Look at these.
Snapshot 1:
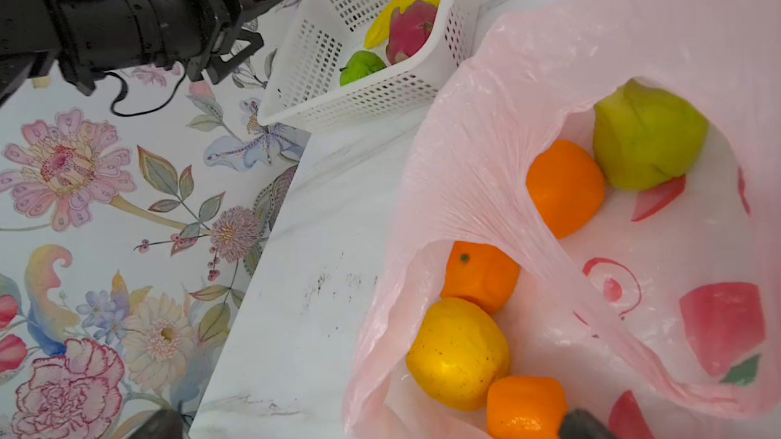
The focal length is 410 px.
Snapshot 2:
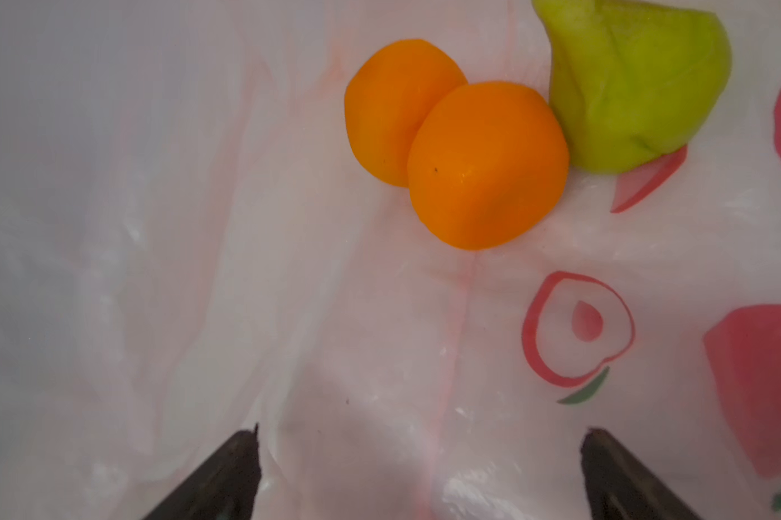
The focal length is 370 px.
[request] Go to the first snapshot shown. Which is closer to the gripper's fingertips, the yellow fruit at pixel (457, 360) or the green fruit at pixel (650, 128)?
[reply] yellow fruit
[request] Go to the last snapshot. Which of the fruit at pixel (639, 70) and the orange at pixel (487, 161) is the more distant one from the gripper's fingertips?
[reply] fruit
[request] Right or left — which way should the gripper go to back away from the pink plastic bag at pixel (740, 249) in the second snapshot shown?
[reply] left
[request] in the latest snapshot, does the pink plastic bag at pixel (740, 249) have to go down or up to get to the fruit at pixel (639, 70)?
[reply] up
